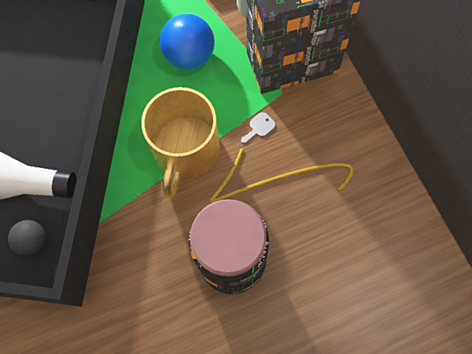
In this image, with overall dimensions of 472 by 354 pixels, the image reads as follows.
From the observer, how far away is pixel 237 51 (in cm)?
72.2

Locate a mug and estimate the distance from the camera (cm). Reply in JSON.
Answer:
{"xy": [181, 133], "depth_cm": 68.4}

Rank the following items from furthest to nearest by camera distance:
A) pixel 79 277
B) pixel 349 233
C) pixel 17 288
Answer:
pixel 349 233
pixel 79 277
pixel 17 288

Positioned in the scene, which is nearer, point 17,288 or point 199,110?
point 17,288

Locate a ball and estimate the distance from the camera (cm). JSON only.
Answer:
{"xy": [186, 41], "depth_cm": 65.7}

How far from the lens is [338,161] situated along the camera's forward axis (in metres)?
0.673

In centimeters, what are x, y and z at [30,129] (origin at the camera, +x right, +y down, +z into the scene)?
(-25.3, -5.9, 69.2)

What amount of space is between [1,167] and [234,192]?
26.1cm

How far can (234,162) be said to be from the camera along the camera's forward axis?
67.2cm

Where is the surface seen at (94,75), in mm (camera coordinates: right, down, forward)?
(-180, -129, 713)

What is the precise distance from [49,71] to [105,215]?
0.682ft

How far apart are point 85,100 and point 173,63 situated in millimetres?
123

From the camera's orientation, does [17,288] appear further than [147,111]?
No

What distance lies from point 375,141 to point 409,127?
1.289ft

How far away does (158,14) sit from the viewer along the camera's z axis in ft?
2.435

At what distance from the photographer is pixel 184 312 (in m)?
0.622

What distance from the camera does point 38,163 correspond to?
67.7cm

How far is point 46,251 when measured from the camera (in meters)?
0.643

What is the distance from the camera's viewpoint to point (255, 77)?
0.705m
